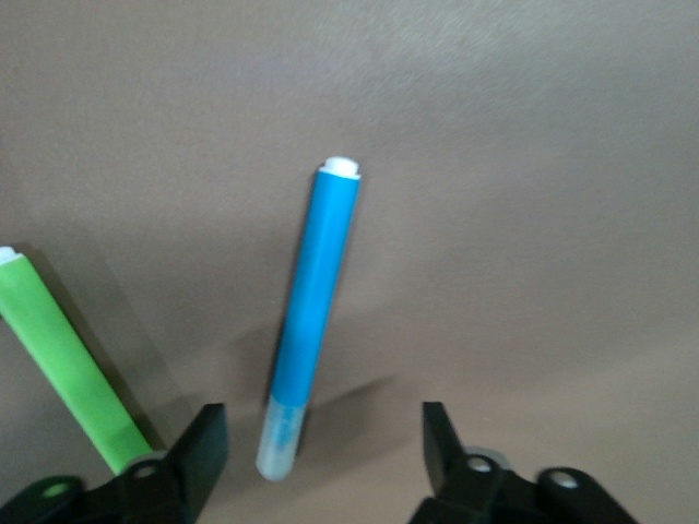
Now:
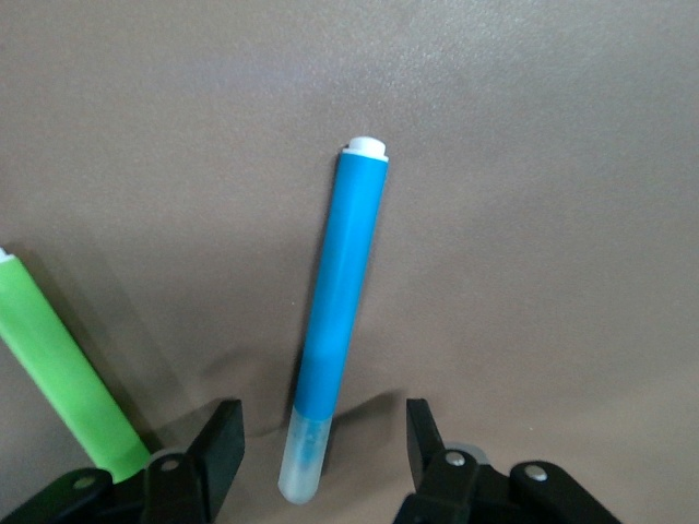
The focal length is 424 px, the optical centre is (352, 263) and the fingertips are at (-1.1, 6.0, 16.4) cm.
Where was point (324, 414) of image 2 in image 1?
[298, 401]
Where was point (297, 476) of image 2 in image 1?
[273, 456]
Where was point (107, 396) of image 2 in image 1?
[102, 379]
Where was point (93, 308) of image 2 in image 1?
[92, 302]
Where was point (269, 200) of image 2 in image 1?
[253, 209]
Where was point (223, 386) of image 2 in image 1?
[209, 375]
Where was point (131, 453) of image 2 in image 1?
[124, 432]
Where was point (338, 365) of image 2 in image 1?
[311, 358]
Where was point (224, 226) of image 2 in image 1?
[212, 232]
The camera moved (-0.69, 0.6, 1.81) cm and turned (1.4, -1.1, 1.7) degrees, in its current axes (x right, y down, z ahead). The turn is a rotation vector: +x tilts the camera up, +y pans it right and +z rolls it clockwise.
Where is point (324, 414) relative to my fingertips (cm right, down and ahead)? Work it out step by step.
In image 1: (298, 401)
Lens distortion: small
Corrected for the turn = (298, 401) rotated by (-1.4, 1.1, -1.7) degrees = (310, 414)
Disparity in x = 310 - 324 = -14 px
Pixels from centre = 310 - 352 = -42 px
Depth = (focal length × move right - pixels from centre × move ahead) / disparity = (424 × (-0.69) - (-42) × 1.81) / (-14) = (-292.56 - (-76.02)) / (-14) = -216.54 / (-14) = 15.5 cm
Right of the camera = (x - centre x) × depth / focal length = (324 - 352) × 15.5 / 424 = -1.0 cm
Down from the camera = (y - centre y) × depth / focal length = (414 - 263) × 15.5 / 424 = 5.5 cm
Offset = (right, down, depth) - fingertips = (-1.0, 5.5, 15.5) - (-1.1, 6.0, 16.4) = (0.1, -0.5, -0.9) cm
Is that point where the fingertips would close? yes
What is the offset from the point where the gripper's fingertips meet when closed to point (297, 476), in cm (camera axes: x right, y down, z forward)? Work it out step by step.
In image 1: (273, 456)
Lens distortion: small
Corrected for the turn = (273, 456) rotated by (-1.4, 1.1, -1.7) degrees = (286, 470)
Disparity in x = 286 - 297 = -11 px
Pixels from centre = 286 - 352 = -66 px
Depth = (focal length × move right - pixels from centre × move ahead) / disparity = (424 × (-0.69) - (-66) × 1.81) / (-11) = (-292.56 - (-119.46)) / (-11) = -173.1 / (-11) = 15.7 cm
Right of the camera = (x - centre x) × depth / focal length = (297 - 352) × 15.7 / 424 = -2.0 cm
Down from the camera = (y - centre y) × depth / focal length = (476 - 263) × 15.7 / 424 = 7.9 cm
Offset = (right, down, depth) - fingertips = (-2.0, 7.9, 15.7) - (-1.1, 6.0, 16.4) = (-0.9, 1.9, -0.7) cm
Is that point where the fingertips would close? no
